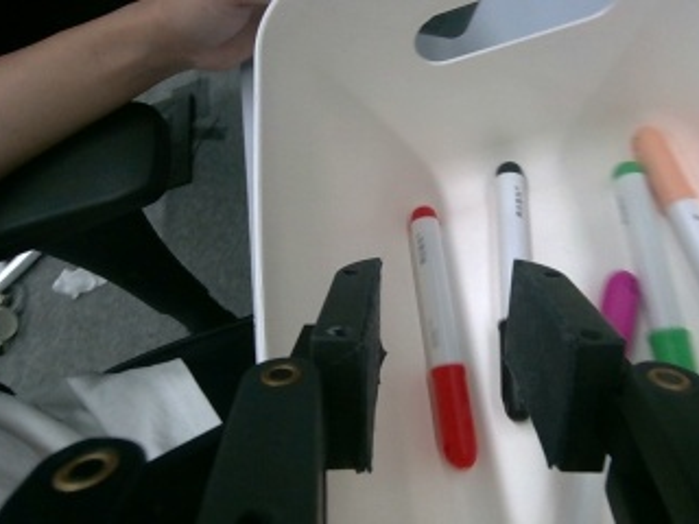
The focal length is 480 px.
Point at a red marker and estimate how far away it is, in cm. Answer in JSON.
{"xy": [453, 418], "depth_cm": 21.6}
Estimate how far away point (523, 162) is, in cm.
25.9
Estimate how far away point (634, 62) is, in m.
0.21
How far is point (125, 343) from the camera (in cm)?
108.5
